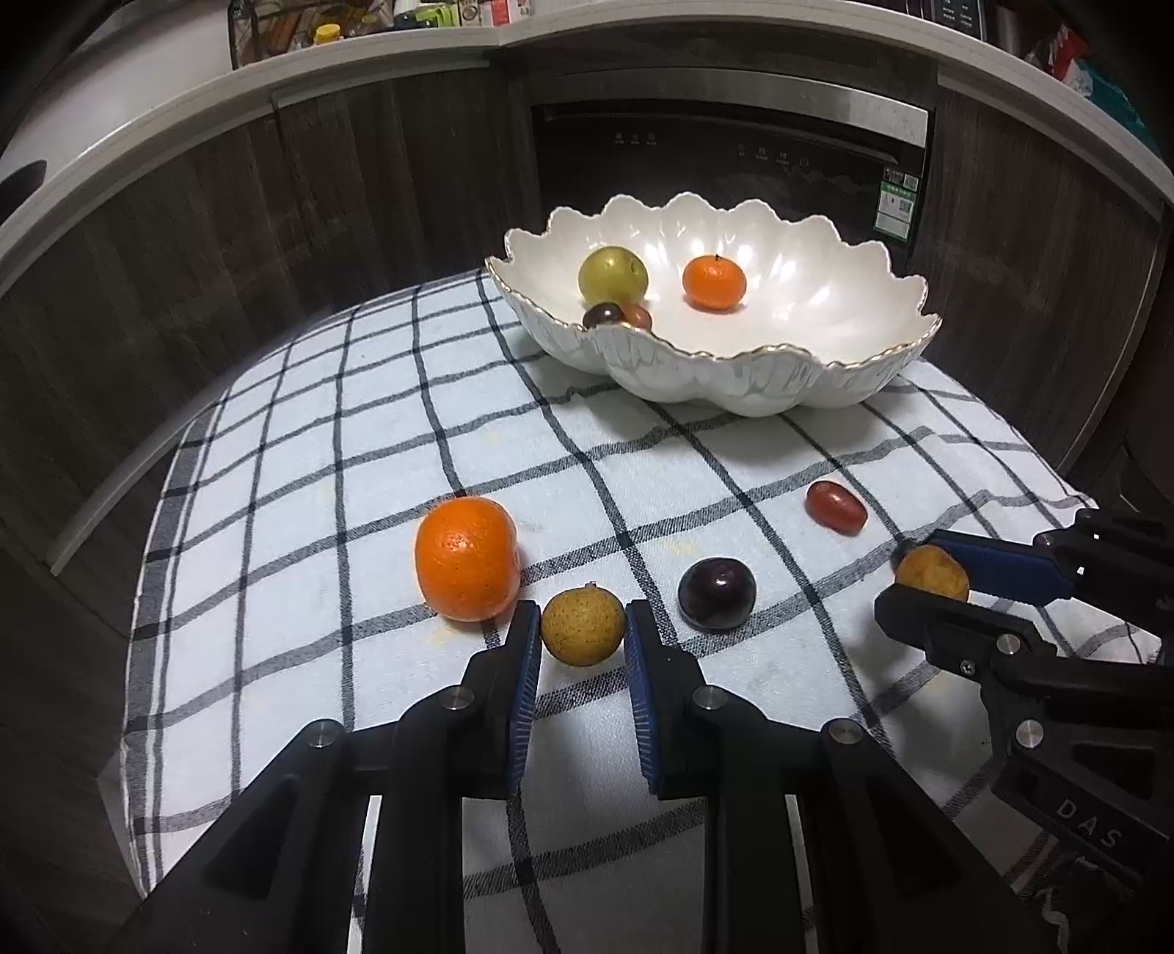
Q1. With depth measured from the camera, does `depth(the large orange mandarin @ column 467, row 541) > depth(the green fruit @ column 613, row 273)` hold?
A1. no

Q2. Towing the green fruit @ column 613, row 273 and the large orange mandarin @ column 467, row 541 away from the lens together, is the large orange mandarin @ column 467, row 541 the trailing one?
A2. yes

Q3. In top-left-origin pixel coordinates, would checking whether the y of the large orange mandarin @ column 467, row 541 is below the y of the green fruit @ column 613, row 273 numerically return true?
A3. no

